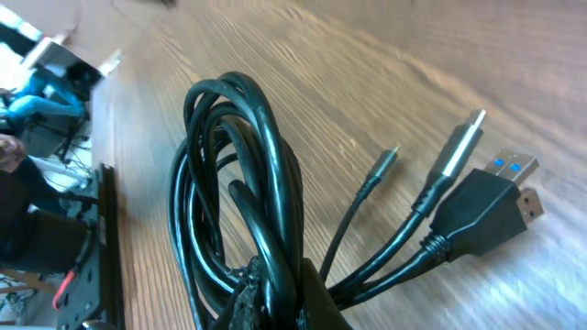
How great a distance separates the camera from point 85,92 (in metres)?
3.147

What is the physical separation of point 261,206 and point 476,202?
0.308ft

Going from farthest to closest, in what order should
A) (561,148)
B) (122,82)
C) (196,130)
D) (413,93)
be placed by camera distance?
(122,82) → (413,93) → (561,148) → (196,130)

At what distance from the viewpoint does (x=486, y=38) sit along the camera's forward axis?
214 mm

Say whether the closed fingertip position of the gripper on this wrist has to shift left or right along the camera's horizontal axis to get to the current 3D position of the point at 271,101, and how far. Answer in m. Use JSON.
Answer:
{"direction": "left", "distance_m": 0.022}

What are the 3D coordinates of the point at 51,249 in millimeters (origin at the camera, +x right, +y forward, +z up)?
(-252, 310, -91)

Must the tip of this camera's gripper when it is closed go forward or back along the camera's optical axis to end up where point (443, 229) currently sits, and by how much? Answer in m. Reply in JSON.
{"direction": "forward", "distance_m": 0.030}

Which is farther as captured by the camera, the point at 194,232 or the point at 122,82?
the point at 122,82

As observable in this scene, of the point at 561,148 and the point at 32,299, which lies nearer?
the point at 561,148

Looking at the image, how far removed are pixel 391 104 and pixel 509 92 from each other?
0.077 m

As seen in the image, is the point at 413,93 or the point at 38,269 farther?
the point at 38,269

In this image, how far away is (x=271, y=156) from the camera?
8.5cm

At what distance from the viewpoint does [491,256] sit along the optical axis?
15.8 cm

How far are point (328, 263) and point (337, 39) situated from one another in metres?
0.226

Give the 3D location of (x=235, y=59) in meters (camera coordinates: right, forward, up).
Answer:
(-0.077, 0.409, 0.144)

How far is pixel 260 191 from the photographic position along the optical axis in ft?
0.296

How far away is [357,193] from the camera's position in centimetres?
20.5

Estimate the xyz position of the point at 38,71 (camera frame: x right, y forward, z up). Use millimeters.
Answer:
(-2554, 2985, 937)

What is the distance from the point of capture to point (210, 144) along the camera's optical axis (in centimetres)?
13.4

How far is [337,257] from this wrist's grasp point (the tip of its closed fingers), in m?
0.119

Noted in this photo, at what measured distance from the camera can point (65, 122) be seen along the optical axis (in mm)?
3087

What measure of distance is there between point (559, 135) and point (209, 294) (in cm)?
20.2

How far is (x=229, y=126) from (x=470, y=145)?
0.361 ft

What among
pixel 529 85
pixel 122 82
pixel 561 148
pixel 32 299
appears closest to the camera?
pixel 561 148

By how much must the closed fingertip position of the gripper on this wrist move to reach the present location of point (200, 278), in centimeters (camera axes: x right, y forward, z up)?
(-4.1, 3.9, -1.7)

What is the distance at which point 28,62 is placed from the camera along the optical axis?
309.9 cm
